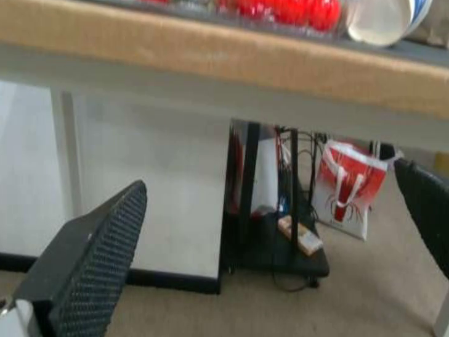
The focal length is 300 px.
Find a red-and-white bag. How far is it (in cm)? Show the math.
Pixel: (351, 176)
Edges: (316, 179), (373, 197)
Apparent size = sqrt((373 - 316)^2 + (197 - 179)^2) = 60 px
True size ≈ 26.5 cm
Distance = focal length * true size / apparent size = 300 * 26.5 / 60 = 132.5 cm
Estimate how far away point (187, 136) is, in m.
0.889
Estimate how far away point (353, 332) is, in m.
1.011
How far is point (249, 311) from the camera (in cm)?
101.7
